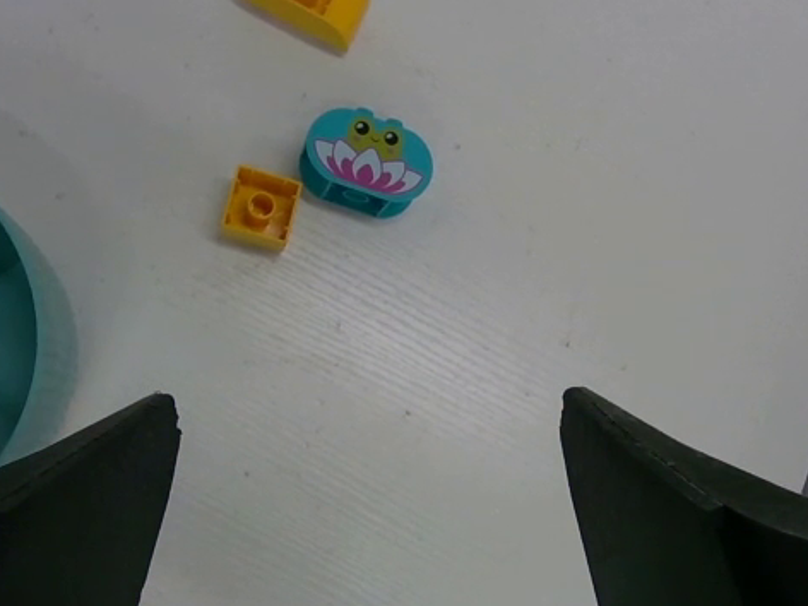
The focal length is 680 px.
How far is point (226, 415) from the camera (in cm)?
32.4
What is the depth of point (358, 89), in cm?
36.1
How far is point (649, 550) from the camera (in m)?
0.098
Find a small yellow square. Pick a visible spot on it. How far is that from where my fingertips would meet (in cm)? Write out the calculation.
Where the fingertips would meet: at (368, 407), depth ≈ 14.9 cm
Small yellow square: at (261, 207), depth ≈ 32.8 cm
Ahead = object depth - fingertip depth = 32.8 - 14.9 = 17.9 cm
Right of the fingertips ≈ -5.8 cm
Down from the fingertips ≈ -7.3 cm
Total distance = √(ahead² + right² + down²) = √(17.9² + (-5.8)² + (-7.3)²) = 20.2 cm
